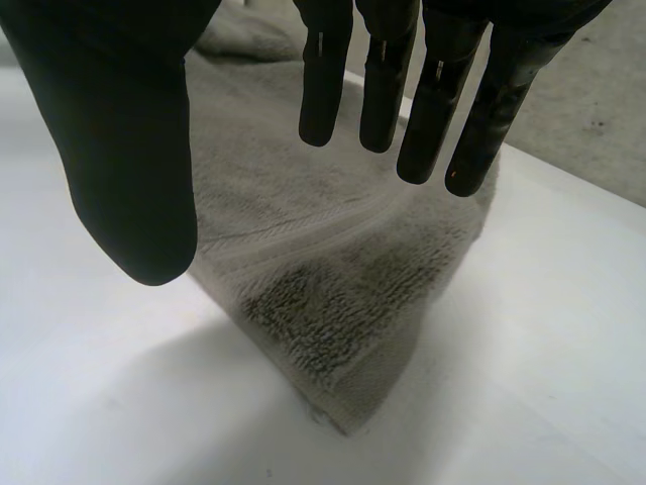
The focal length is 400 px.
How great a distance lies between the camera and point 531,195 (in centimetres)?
49.8

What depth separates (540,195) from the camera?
50.4 centimetres

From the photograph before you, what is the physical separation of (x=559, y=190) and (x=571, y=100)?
0.156 metres

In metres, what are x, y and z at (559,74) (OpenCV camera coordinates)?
(0.354, -0.243, 0.580)

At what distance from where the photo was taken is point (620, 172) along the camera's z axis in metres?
0.563

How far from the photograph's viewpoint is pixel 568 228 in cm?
44.8

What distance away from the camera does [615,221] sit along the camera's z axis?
0.486 m

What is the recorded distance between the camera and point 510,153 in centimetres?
60.4

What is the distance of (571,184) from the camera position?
1.811 feet

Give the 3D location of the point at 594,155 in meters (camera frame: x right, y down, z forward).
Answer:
(0.403, -0.123, 0.578)

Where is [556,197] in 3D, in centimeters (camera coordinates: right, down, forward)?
(30.6, -5.4, 50.9)

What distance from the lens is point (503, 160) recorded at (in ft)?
1.875

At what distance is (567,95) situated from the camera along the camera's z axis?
0.580 m
